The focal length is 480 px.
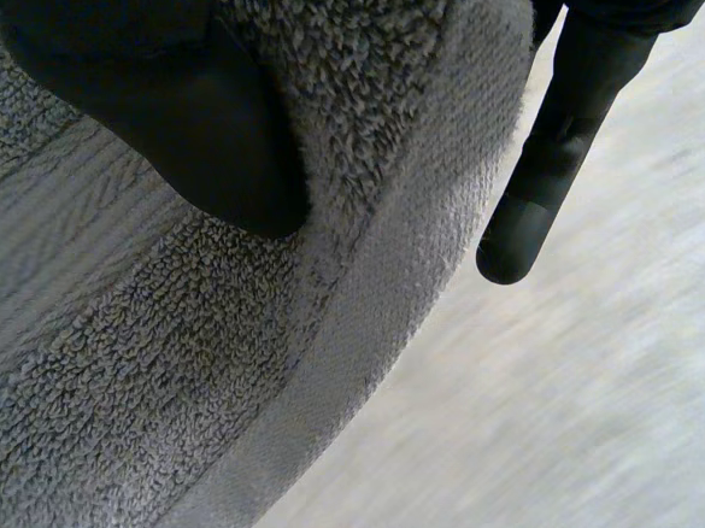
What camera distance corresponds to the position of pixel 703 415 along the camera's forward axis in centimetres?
61.0

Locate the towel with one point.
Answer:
[158, 380]

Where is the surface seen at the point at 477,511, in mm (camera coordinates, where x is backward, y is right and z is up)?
(-573, 153, -303)

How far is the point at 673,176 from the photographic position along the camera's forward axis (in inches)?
23.99

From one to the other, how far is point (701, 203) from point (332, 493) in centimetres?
60.1

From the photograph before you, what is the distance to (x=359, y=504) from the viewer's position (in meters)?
0.556

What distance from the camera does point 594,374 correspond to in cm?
59.3

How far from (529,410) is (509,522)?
14.1cm

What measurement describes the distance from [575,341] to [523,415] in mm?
113

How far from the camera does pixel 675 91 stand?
61.1 cm

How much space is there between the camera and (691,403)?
0.608 metres

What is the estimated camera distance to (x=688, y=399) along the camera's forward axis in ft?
1.994

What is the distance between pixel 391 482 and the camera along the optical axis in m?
0.560

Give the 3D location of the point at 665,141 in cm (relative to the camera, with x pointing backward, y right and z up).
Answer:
(-60.8, 40.8, 16.0)

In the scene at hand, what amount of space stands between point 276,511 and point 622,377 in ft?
1.505
